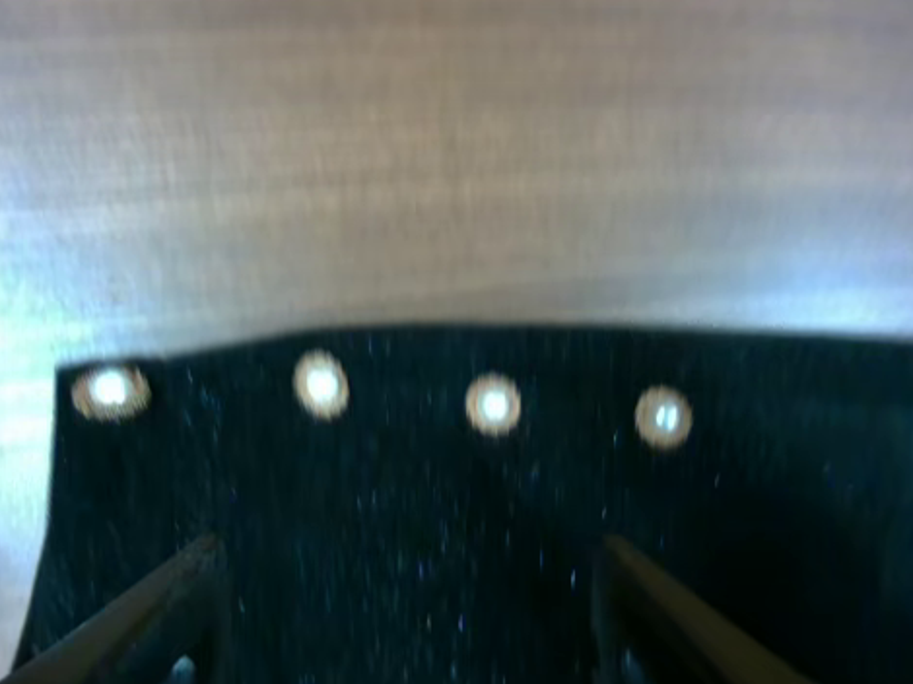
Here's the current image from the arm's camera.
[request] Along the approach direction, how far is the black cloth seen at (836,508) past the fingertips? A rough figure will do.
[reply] Looks like 15 centimeters.
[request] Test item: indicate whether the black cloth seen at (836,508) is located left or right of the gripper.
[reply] Looks like right.
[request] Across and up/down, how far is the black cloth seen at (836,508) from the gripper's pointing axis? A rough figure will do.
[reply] Go 19 centimeters right and 12 centimeters down.
